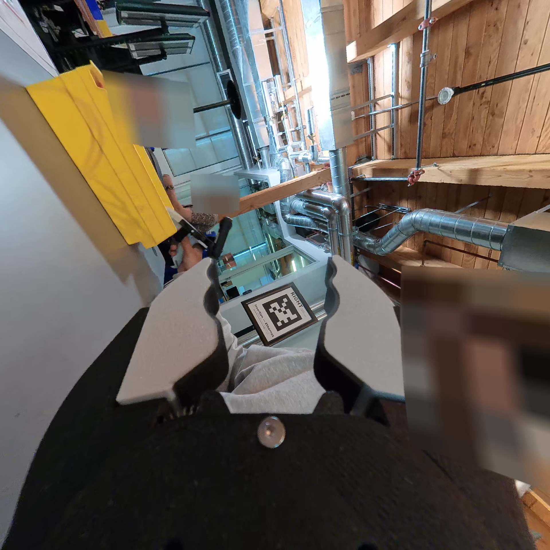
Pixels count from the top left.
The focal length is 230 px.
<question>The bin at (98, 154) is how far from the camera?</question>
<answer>39 cm.</answer>
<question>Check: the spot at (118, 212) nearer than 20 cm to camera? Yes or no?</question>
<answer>No.</answer>
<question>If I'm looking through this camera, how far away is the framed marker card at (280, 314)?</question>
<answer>112 cm.</answer>
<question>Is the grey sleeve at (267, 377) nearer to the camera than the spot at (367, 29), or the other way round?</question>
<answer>The grey sleeve at (267, 377).</answer>
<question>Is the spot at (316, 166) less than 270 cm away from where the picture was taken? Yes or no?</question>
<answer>No.</answer>
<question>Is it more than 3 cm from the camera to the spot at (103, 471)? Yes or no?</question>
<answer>Yes.</answer>
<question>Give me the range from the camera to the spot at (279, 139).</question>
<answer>447 cm.</answer>
